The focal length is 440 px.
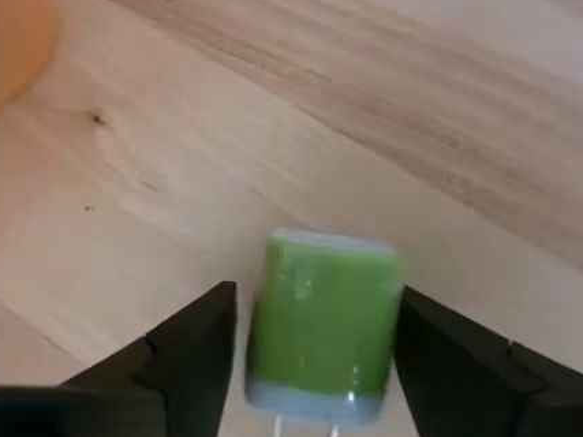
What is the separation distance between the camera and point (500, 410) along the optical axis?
6.3cm

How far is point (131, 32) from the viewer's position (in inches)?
4.44

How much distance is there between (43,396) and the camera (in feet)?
0.110

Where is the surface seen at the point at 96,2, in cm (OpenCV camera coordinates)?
(-5.2, -5.7, 11.4)

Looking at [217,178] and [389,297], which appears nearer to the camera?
[389,297]

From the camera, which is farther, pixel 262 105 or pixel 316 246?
pixel 262 105

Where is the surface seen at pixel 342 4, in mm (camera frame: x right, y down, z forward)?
(12, -49, 103)

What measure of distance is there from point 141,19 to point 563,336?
12.6 cm

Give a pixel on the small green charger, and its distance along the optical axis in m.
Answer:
(322, 325), 0.086 m

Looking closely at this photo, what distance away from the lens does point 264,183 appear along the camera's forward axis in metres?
0.110

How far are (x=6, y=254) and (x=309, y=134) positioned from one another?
96 mm

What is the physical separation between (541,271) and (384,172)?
41 mm

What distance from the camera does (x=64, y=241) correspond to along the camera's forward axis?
12.2cm

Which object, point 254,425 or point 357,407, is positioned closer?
point 357,407

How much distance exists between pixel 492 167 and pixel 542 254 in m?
0.022

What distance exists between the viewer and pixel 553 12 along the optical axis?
95 millimetres

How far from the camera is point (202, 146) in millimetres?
112

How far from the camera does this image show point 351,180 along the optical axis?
106 mm
